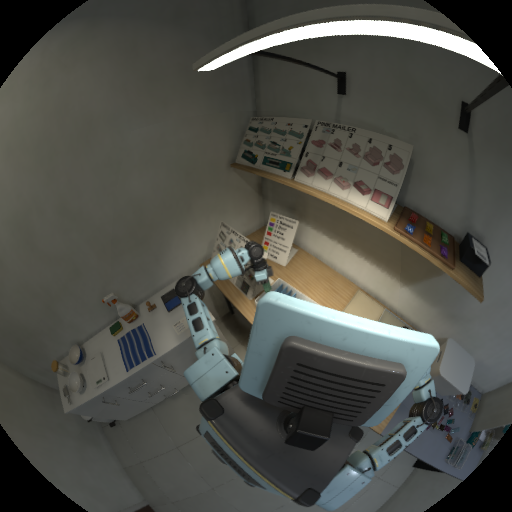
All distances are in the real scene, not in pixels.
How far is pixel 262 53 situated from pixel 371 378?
67.5 centimetres

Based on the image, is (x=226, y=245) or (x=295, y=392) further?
(x=226, y=245)

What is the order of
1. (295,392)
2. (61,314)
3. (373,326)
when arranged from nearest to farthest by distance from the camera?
(373,326), (295,392), (61,314)

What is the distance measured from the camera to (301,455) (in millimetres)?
209

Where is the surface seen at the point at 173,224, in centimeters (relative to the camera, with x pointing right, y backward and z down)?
(-46.6, -96.1, -17.8)

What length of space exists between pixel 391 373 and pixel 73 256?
119.7 cm

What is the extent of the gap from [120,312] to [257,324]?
1.028m

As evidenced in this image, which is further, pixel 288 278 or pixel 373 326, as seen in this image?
pixel 288 278

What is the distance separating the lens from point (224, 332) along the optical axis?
169.8cm

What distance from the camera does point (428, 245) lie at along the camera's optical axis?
410 mm

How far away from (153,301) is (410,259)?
148.3 cm

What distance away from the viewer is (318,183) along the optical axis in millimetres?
663

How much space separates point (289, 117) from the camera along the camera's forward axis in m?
0.758

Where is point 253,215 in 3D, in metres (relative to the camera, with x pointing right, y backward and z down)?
(-0.019, -1.364, -0.304)

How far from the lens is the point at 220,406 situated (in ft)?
0.940

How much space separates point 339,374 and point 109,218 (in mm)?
1012

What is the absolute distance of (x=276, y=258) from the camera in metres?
1.187

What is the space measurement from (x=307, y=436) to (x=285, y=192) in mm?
1162

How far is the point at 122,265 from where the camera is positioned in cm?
84.5

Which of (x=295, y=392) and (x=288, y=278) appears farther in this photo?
(x=288, y=278)

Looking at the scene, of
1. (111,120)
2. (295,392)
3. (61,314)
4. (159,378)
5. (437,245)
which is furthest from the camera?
(159,378)

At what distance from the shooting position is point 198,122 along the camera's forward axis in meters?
0.724

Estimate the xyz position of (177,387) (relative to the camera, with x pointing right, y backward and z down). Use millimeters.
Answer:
(-654, -1166, 1096)
